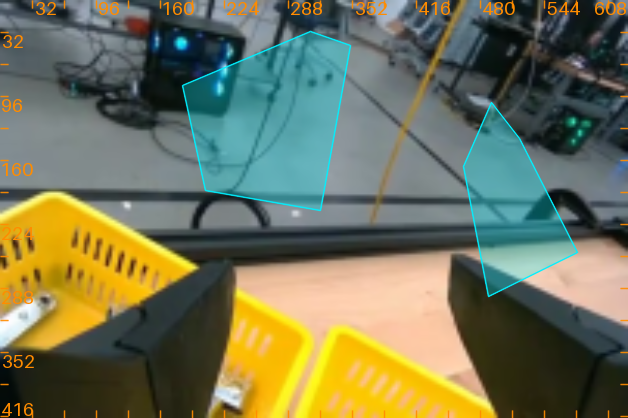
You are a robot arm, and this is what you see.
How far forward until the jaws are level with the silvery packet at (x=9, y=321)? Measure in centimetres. 6
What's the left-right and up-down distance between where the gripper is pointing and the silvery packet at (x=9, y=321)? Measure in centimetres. 15 to the left and 7 down
